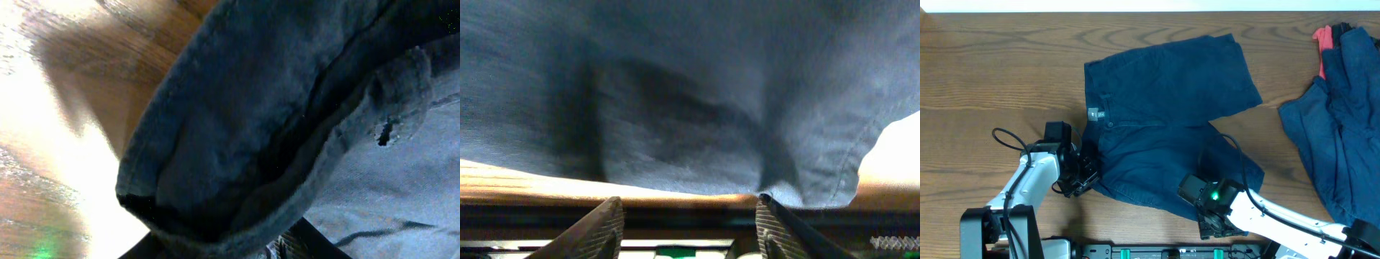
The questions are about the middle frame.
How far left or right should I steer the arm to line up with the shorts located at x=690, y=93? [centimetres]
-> 0.1cm to the right
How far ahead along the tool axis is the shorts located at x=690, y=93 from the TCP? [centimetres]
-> 0.7cm
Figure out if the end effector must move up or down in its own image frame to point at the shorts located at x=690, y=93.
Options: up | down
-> up
